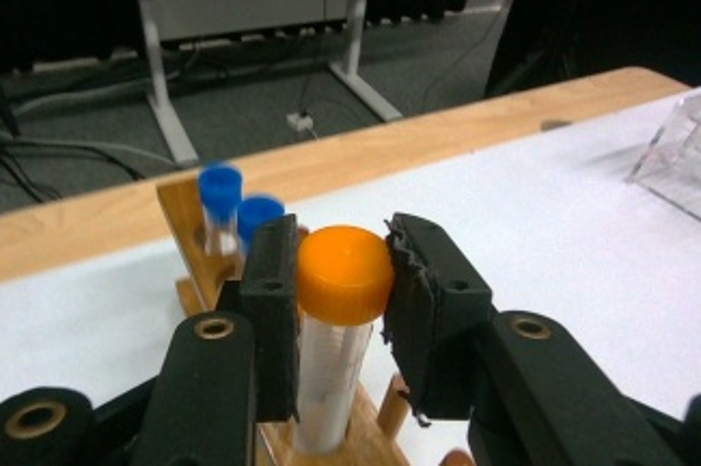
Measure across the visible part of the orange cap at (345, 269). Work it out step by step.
Real size ≈ 2.1 cm
Edge pixels: (345, 227), (345, 324)
Size in the image = 324 - 227 = 97 px
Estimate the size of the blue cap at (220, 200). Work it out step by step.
Real size ≈ 2.1 cm
Edge pixels: (220, 165), (220, 221)
Size in the image = 221 - 165 = 56 px
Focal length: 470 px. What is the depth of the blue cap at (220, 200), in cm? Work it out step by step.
Distance from the camera = focal length × real size / size in the image = 470 × 2.1 / 56 = 17.6 cm
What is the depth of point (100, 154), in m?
1.474
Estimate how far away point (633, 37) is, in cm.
122.5
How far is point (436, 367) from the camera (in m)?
0.077
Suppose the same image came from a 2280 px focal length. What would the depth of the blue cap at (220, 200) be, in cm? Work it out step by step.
Distance from the camera = focal length × real size / size in the image = 2280 × 2.1 / 56 = 85.5 cm
